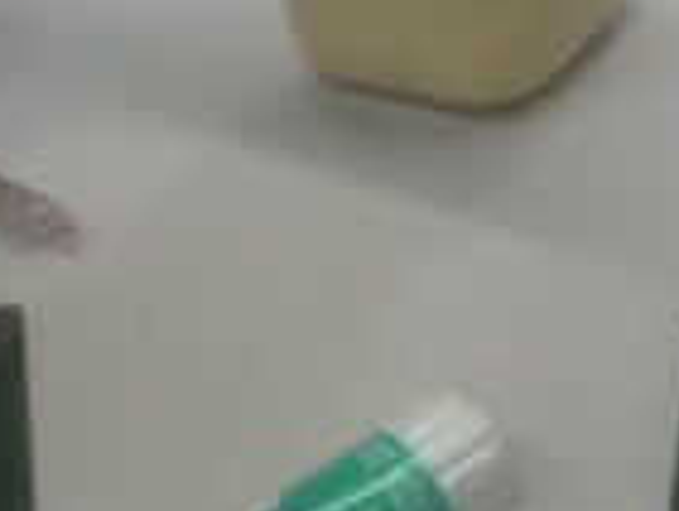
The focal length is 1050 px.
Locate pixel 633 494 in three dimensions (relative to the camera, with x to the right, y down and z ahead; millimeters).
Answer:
(53, 44, 193)

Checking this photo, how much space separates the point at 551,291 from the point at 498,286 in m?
0.012

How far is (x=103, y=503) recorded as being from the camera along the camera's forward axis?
212 mm

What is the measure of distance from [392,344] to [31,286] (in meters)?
0.101

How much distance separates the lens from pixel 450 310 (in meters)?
0.237

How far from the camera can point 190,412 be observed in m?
0.227

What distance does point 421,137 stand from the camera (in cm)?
28.9

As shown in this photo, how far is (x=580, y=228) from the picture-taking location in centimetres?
25.0

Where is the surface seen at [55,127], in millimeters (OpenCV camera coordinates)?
(-91, -40, 329)

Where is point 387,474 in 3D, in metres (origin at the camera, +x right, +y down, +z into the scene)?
(0.008, 0.037, 0.175)

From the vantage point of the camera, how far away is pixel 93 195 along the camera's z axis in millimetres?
297

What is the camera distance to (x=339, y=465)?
0.180m

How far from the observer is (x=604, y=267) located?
0.239 m

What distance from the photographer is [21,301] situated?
0.874 ft

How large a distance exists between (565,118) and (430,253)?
61mm

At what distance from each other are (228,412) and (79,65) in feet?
0.583
